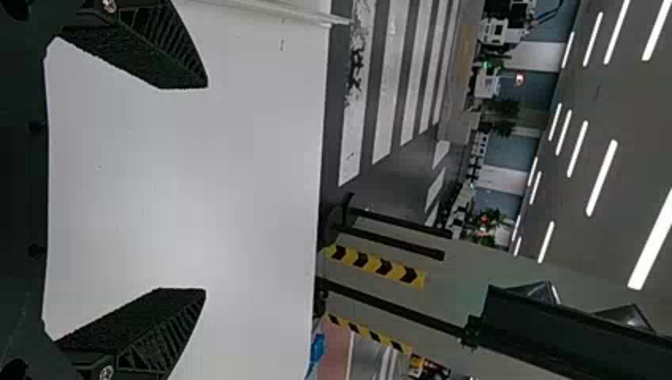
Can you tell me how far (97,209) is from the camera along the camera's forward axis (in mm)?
307

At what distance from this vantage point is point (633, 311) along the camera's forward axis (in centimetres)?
159.8

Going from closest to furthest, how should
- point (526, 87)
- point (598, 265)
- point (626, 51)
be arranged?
point (598, 265) < point (626, 51) < point (526, 87)

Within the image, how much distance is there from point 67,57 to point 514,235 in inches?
571.65

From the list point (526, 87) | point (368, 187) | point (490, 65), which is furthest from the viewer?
point (526, 87)

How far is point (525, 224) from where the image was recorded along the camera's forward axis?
1175.8 cm

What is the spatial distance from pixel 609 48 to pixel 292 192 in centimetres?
877.3

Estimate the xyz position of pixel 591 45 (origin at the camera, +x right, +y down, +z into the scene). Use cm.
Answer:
(631.1, -354.6, 839.8)

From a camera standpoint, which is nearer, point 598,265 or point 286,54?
point 286,54

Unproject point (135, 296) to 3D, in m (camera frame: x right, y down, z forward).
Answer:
(-0.213, 0.116, 0.363)

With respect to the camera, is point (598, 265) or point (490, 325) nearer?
point (490, 325)

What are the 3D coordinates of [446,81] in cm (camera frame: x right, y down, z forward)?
(191.7, -186.8, 597.5)

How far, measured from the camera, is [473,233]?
10.64m

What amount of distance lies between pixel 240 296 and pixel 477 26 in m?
7.70

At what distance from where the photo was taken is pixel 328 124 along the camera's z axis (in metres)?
2.34

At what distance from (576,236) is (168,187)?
23.555 feet

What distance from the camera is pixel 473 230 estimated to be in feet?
34.99

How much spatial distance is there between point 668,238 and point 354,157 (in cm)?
300.6

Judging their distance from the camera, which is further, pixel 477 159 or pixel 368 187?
pixel 477 159

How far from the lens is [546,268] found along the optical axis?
273.5cm

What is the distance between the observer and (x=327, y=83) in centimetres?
219.1

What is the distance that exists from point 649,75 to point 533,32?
1013.9 cm

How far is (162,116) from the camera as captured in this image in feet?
1.13
